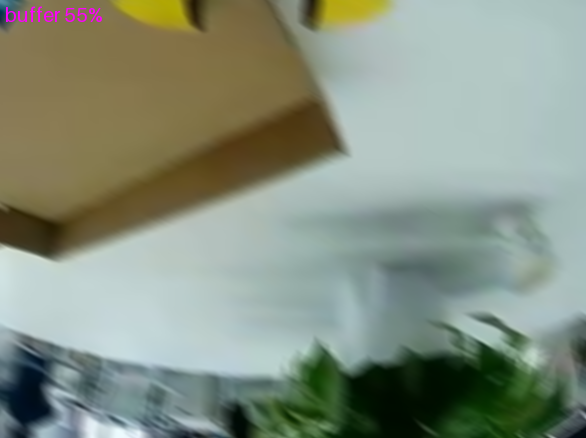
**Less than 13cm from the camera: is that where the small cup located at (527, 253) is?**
No.

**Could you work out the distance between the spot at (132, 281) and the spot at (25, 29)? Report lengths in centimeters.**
About 39.4cm apart.

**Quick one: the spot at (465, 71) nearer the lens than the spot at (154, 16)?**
No.

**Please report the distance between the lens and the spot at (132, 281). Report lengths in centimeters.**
About 43.1cm from the camera.

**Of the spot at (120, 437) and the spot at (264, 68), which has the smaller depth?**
The spot at (264, 68) is closer to the camera.

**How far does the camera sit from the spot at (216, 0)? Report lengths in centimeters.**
10.7cm, roughly.

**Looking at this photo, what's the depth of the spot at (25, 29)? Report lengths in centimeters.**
That's 9.4cm.

